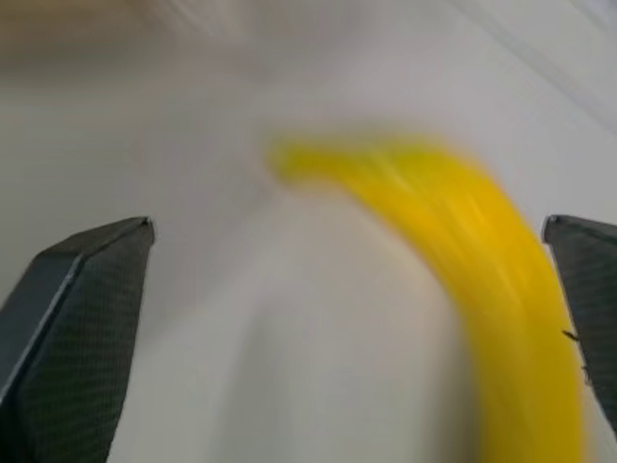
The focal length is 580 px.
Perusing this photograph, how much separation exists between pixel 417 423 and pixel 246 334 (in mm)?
56

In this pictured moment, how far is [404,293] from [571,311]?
0.09 metres

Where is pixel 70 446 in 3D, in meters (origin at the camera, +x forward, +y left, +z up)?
(0.068, 0.028, -0.025)

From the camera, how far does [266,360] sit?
0.16 m

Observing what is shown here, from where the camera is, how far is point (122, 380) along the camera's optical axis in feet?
0.29

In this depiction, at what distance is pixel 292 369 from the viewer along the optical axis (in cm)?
16.3

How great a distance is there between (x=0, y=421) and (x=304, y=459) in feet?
0.36

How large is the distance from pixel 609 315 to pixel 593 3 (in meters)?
0.26

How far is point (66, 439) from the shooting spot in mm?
67

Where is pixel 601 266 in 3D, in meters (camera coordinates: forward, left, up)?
(0.086, -0.043, -0.005)

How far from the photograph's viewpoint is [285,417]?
15.6 centimetres

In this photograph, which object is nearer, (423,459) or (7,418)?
(7,418)

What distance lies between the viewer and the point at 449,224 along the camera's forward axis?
0.17 meters

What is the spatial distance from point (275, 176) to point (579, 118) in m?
0.15

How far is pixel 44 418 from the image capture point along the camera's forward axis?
6.2 cm

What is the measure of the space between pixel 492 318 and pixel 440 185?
42 millimetres

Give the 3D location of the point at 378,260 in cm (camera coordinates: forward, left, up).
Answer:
(18.5, -2.2, -0.9)

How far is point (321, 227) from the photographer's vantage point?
182mm

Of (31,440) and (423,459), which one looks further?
(423,459)

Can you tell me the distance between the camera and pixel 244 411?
0.499 ft

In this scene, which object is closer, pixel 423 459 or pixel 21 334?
pixel 21 334
